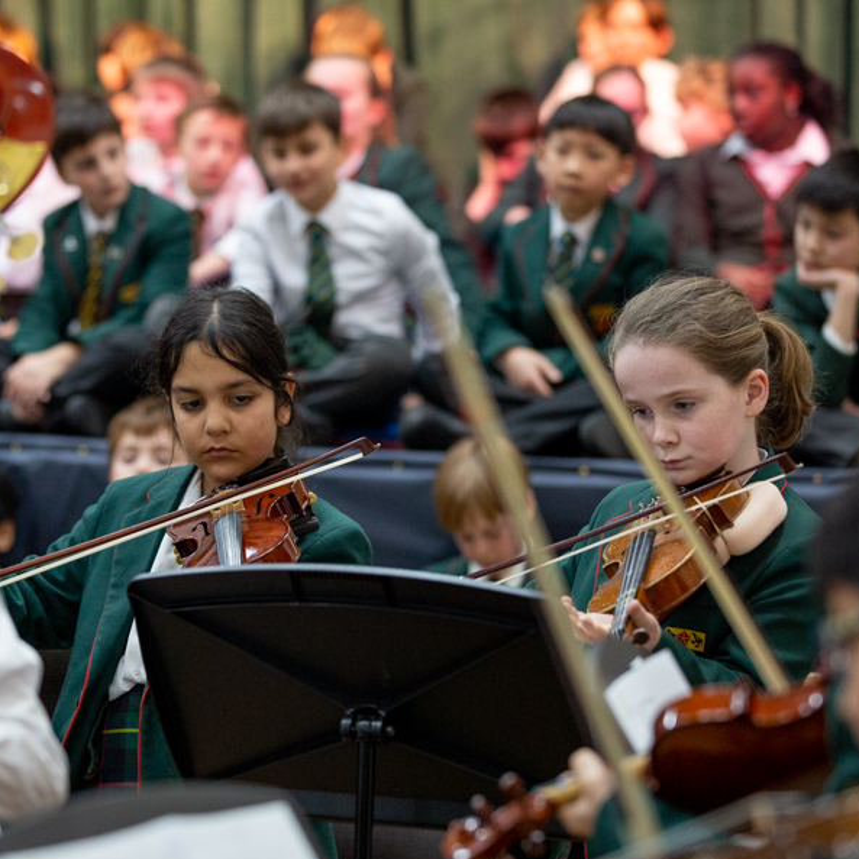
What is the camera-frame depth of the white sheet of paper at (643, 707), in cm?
293.7
